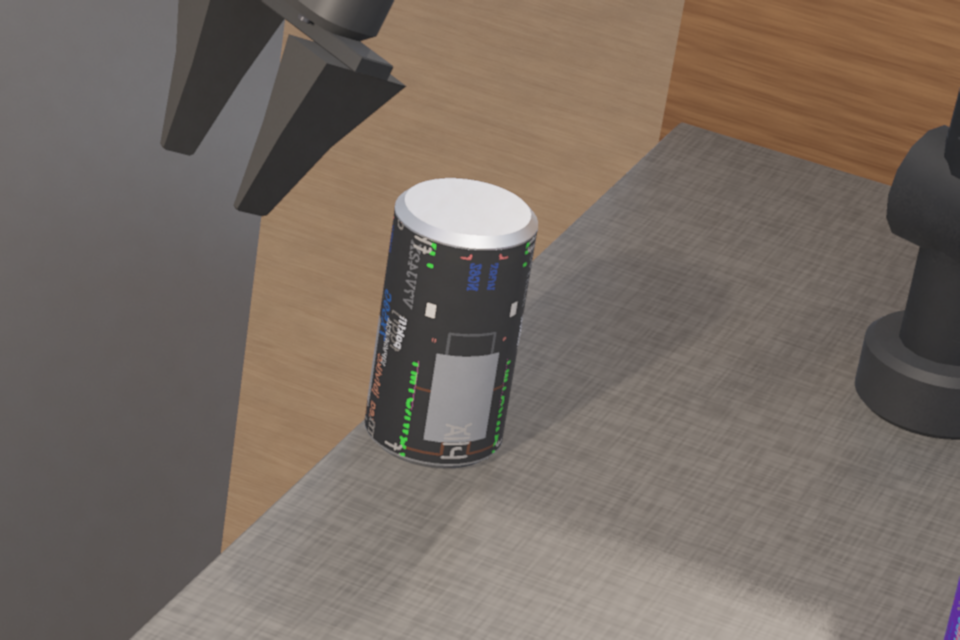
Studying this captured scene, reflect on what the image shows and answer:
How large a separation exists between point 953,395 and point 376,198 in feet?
7.11

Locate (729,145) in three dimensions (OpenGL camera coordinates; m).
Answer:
(0.147, 0.103, -1.813)

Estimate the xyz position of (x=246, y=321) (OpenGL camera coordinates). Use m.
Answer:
(-0.154, -0.001, -2.037)

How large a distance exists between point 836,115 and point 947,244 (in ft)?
1.01

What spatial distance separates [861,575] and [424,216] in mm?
258

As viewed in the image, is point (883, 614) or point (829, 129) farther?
point (829, 129)

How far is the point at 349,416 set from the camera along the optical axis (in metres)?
3.18

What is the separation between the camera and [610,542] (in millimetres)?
1401

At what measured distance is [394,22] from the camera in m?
4.13

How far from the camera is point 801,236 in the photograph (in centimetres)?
171.6

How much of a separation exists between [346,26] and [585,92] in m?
2.99

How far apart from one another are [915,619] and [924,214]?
0.723 ft

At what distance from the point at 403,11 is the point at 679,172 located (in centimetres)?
243.4

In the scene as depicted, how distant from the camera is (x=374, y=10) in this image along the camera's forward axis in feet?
3.42

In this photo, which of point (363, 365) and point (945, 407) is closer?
point (945, 407)

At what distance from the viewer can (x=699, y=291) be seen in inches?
64.49

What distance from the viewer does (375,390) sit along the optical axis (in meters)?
1.44

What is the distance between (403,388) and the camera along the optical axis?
141.9 centimetres

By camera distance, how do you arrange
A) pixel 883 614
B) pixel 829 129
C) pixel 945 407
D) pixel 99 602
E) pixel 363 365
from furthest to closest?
pixel 363 365, pixel 99 602, pixel 829 129, pixel 945 407, pixel 883 614

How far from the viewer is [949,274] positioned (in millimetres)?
1506

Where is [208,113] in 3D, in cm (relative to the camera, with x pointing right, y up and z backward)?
(-9.6, 7.3, -109.7)

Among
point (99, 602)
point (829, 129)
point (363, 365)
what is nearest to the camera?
point (829, 129)

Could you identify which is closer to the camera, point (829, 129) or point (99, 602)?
point (829, 129)
